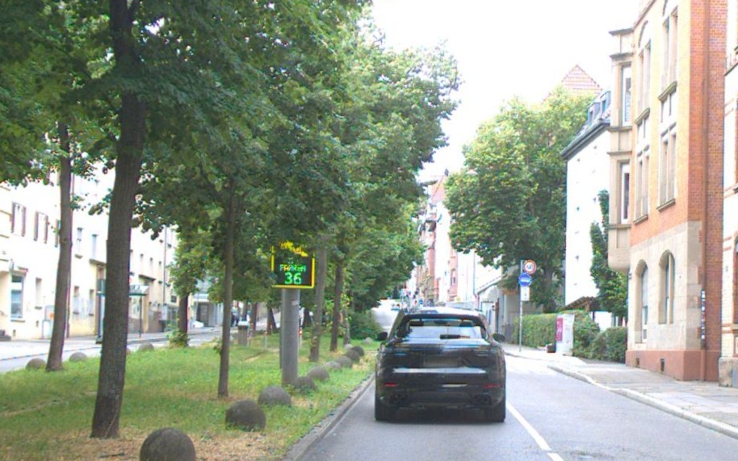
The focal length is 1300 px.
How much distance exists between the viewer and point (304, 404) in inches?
806

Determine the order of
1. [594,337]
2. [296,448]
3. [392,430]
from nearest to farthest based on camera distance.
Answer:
[296,448] → [392,430] → [594,337]

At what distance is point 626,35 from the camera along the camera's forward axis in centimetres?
4429

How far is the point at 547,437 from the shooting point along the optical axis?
17104mm

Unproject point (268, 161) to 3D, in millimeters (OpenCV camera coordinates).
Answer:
(-1579, -1039, 21158)

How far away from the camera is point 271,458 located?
42.3ft

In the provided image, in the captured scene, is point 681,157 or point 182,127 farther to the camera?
point 681,157

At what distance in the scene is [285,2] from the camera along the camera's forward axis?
15717 mm

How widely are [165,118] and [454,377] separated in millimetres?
6081

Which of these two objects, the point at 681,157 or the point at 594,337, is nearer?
the point at 681,157

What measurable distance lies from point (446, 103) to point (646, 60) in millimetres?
9582

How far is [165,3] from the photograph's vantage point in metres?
14.8

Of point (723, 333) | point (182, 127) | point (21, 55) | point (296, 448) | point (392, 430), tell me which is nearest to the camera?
point (21, 55)

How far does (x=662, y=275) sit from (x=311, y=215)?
18892 mm

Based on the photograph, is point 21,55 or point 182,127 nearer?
point 21,55

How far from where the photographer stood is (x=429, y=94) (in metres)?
35.2

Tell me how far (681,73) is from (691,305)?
6371 mm

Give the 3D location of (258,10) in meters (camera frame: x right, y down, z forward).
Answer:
(-1.26, -2.42, 15.51)

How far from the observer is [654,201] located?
39.5 metres

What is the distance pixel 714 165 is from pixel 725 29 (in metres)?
3.52

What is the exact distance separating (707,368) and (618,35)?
1439 centimetres

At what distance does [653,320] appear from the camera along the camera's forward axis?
39.2 m

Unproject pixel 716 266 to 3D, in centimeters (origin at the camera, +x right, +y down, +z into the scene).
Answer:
(931, 90, 3430)
